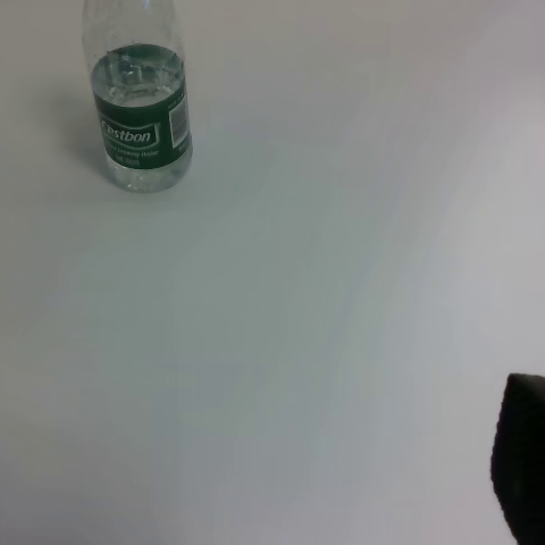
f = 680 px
to reach the bottle located at x=140, y=114 do the jaws go right?
Answer:
no
The bottle located at x=140, y=114 — how far ahead of the fingertips along the approach axis? Report lengths in centimetres. Reply in plain English.
Answer:
For the fingertips to be even with the bottle located at x=140, y=114, the arm must advance 32.1 cm.
Tell me whether the bottle located at x=140, y=114 is above or below the gripper axis in the wrist view, and how far. Report lengths in centimetres. Reply in plain English.
Answer:
Aligning the fingers with the bottle located at x=140, y=114, as seen in the wrist camera, takes a vertical move of 0.7 cm up.
